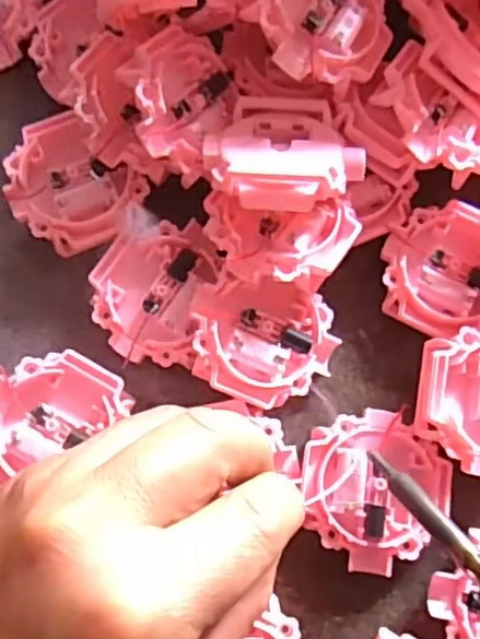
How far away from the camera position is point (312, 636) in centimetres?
23.7

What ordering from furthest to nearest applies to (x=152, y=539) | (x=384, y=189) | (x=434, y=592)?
(x=384, y=189) → (x=434, y=592) → (x=152, y=539)

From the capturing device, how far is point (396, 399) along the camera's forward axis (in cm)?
25.7

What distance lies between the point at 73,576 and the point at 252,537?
0.044 metres

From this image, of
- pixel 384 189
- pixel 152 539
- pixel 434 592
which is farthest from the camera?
pixel 384 189

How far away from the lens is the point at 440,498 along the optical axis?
24.0 centimetres

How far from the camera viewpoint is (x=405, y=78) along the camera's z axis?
0.245m

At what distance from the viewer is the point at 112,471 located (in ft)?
0.558

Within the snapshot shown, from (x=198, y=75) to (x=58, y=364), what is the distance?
117mm

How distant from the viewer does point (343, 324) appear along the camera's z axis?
264mm

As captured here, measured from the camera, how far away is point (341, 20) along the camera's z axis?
246mm

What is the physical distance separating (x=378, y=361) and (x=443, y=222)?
0.193 ft

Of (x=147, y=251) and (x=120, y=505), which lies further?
(x=147, y=251)

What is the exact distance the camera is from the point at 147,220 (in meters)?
0.262

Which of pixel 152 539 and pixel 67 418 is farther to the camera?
pixel 67 418

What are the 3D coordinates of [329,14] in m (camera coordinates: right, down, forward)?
(0.032, -0.108, 0.245)

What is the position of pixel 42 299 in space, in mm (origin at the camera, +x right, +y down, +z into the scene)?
(-75, -7, 266)

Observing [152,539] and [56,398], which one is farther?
[56,398]

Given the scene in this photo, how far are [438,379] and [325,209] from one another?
72 mm

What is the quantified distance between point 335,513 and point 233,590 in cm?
7.8

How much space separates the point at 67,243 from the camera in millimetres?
259

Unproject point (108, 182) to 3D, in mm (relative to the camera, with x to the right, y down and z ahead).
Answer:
(-49, -51, 261)
